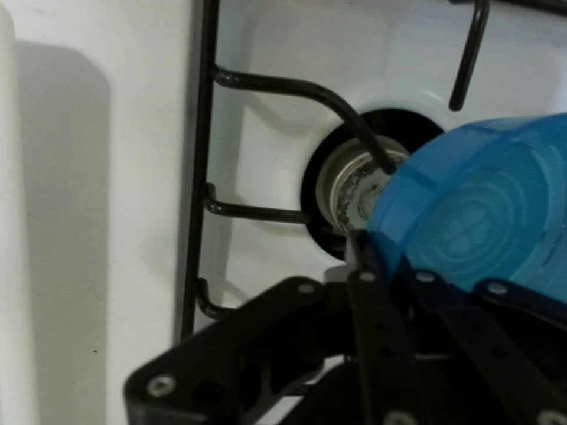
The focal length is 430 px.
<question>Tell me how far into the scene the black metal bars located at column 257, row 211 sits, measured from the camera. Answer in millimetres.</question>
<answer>Approximately 205 millimetres</answer>
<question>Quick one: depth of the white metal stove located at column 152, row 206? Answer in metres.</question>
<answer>Approximately 0.223 metres</answer>
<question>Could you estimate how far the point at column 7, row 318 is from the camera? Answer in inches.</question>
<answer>Approximately 7.5 inches</answer>
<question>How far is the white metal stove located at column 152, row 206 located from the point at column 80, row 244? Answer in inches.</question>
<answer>Approximately 1.6 inches</answer>
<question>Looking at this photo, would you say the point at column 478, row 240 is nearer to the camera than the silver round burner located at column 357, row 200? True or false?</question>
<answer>True</answer>
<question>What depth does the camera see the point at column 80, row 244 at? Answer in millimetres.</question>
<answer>Approximately 222 millimetres</answer>
